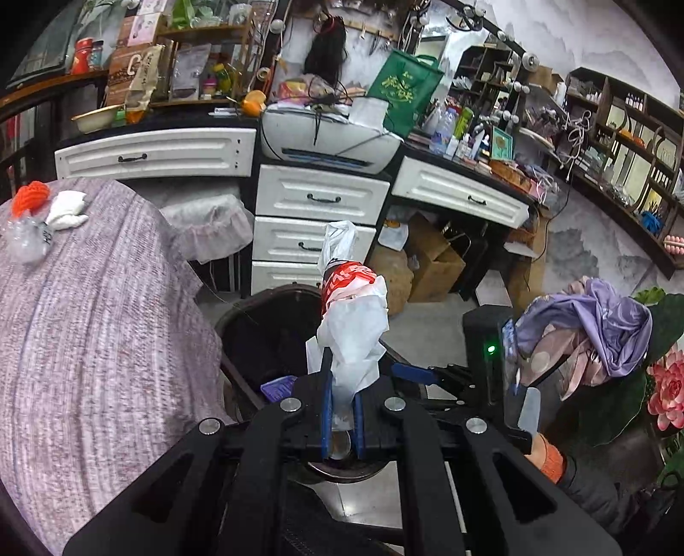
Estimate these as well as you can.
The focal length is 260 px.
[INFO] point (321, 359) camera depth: 10.4 cm
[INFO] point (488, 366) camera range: 15.7 cm
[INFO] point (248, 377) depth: 49.1 cm
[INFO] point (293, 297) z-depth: 44.4 cm
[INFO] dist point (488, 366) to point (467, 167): 95.4 cm
